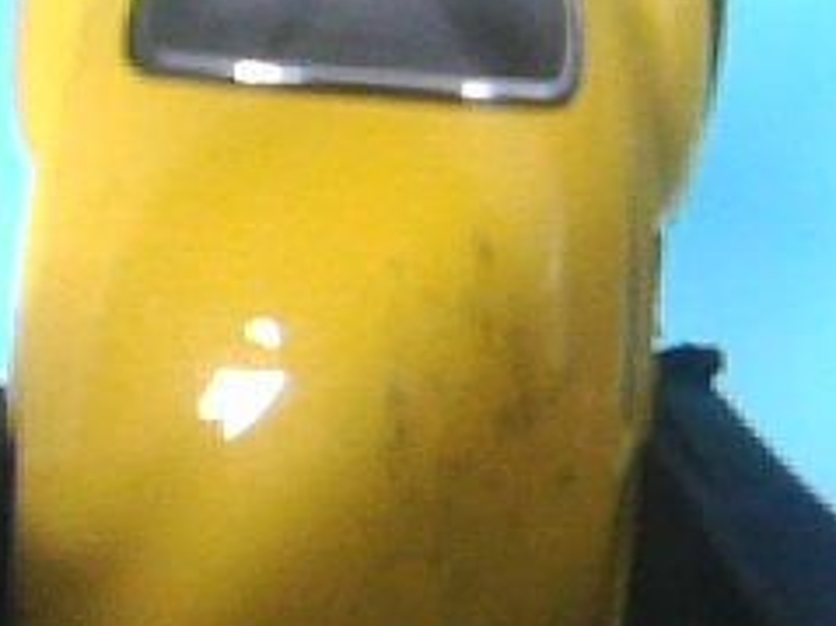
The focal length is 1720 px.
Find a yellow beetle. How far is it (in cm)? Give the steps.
Location: (369, 19)
Edges: (19, 314), (651, 351)
Apparent size = √((651 − 19)² + (351 − 314)²) = 633 px
True size ≈ 3.7 cm
Distance = focal length × true size ÷ apparent size = 1720 × 3.7 ÷ 633 = 10.1 cm
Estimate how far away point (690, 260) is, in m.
0.28
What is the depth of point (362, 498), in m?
0.09
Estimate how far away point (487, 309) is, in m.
0.09
